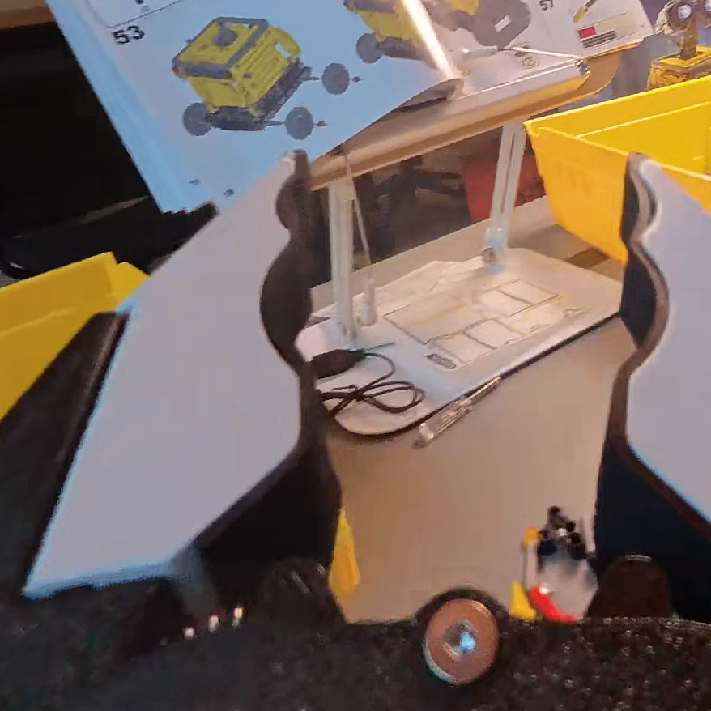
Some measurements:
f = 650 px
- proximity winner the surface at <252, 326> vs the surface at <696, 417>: surface at <696, 417>
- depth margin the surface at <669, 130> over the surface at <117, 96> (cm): 26.9
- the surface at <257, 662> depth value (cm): 5.9
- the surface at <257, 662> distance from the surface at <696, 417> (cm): 5.1
